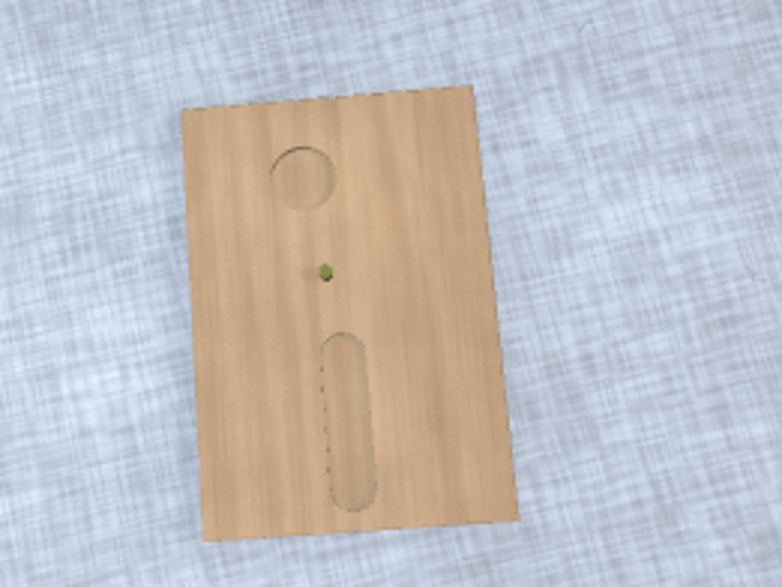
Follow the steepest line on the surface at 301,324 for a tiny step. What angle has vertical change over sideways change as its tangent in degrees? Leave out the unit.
0
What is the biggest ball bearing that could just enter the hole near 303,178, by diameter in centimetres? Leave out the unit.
2.1
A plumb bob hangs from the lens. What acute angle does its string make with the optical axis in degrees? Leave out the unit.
8
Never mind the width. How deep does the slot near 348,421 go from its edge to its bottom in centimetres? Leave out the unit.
0.4
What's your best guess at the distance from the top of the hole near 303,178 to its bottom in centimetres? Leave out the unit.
0.4
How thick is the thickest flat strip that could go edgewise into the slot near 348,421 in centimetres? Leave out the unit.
1.4
